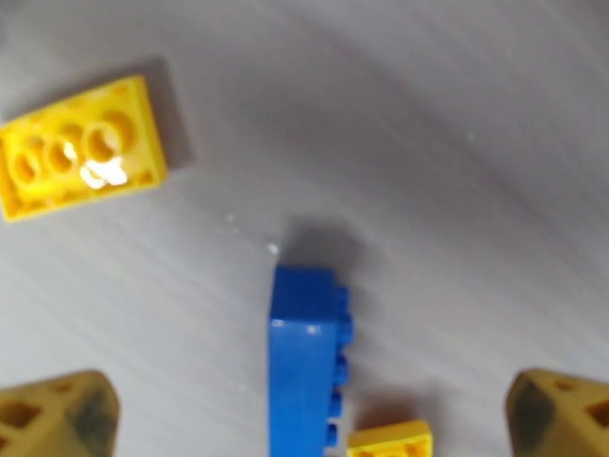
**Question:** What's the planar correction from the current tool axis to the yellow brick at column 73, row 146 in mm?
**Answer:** Aligning the claw with the yellow brick at column 73, row 146 in the end effector's frame takes 76 mm left and 40 mm up.

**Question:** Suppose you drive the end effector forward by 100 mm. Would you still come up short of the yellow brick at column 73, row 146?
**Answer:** no

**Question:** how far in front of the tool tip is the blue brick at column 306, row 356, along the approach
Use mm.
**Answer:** The approach depth from the fingertips to the blue brick at column 306, row 356 is about 25 mm.

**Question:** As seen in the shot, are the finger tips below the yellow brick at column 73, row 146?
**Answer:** Yes.

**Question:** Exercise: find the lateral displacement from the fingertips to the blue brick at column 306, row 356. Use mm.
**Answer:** Seen from the wrist camera, the blue brick at column 306, row 356 is offset from the fingertips by 6 mm left.

